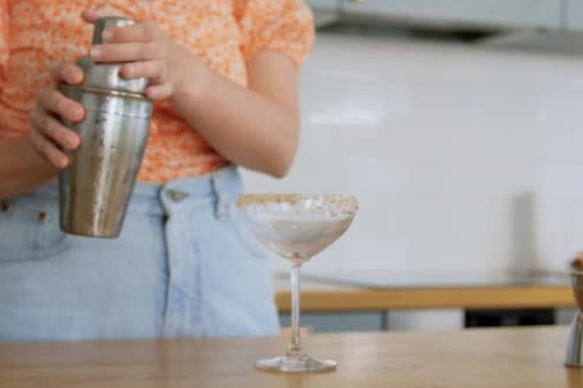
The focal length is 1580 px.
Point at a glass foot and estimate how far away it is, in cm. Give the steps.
Position in the image: (296, 365)
Edges: (255, 364), (335, 365)
Apparent span = sqrt((335 - 255)^2 + (365 - 364)^2) = 80 px
Actual span ≈ 7.6 cm
Depth = focal length * actual span / apparent span = 1580 * 7.6 / 80 = 150.1 cm
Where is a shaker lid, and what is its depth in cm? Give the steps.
Position in the image: (109, 69)
Edges: (99, 18), (115, 90)
Apparent span = sqrt((115 - 99)^2 + (90 - 18)^2) = 74 px
Actual span ≈ 7.1 cm
Depth = focal length * actual span / apparent span = 1580 * 7.1 / 74 = 151.6 cm
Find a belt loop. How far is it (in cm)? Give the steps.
Position in the image: (221, 194)
Edges: (217, 171), (223, 217)
Apparent span = sqrt((223 - 217)^2 + (217 - 171)^2) = 46 px
Actual span ≈ 5.5 cm
Depth = focal length * actual span / apparent span = 1580 * 5.5 / 46 = 188.9 cm
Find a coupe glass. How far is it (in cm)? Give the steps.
Position in the image: (296, 246)
Edges: (296, 369), (298, 194)
Apparent span = sqrt((298 - 296)^2 + (369 - 194)^2) = 175 px
Actual span ≈ 16.3 cm
Depth = focal length * actual span / apparent span = 1580 * 16.3 / 175 = 147.2 cm
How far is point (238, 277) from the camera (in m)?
1.850
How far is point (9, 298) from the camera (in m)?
1.792
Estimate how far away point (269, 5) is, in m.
1.969
